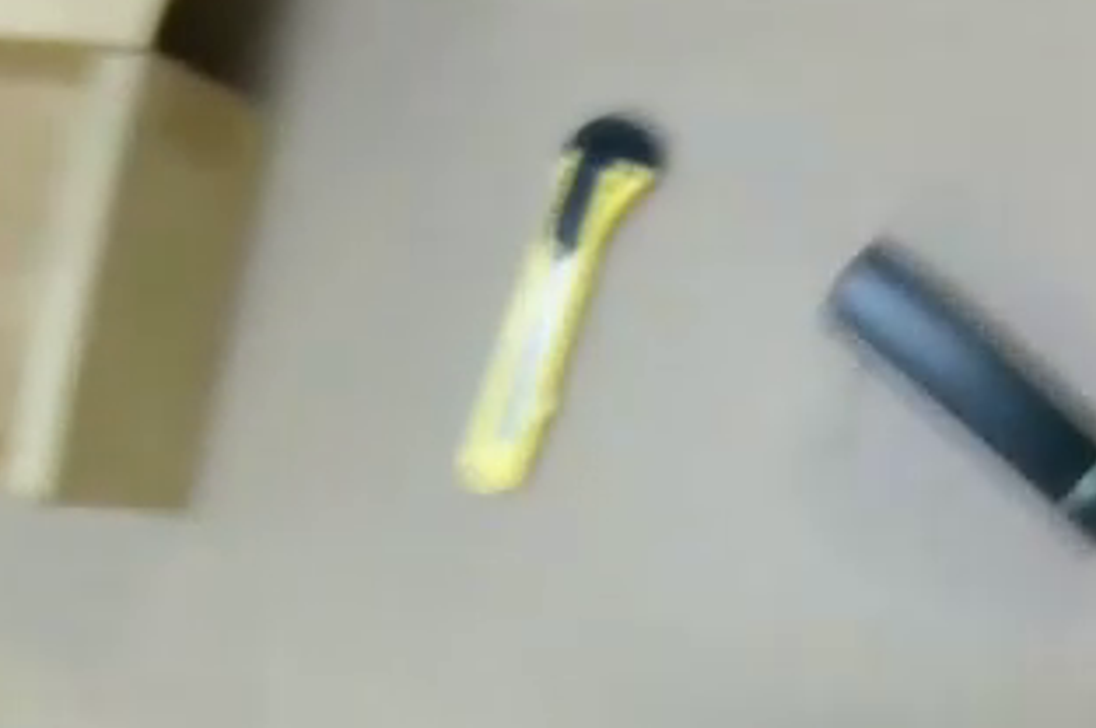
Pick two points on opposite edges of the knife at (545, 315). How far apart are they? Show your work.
True size ≈ 15.1 cm
Edges: (472, 487), (631, 117)
Size in pixels = √((631 - 472)² + (487 - 117)²) = 403 px
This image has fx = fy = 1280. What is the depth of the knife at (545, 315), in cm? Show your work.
Depth = focal length · true size / size in pixels = 1280 · 15.1 / 403 = 48.0 cm
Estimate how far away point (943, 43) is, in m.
0.405
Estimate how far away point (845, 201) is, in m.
0.420
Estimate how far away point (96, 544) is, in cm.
58.4
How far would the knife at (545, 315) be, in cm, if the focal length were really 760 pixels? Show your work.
Depth = focal length · true size / size in pixels = 760 · 15.1 / 403 = 28.5 cm
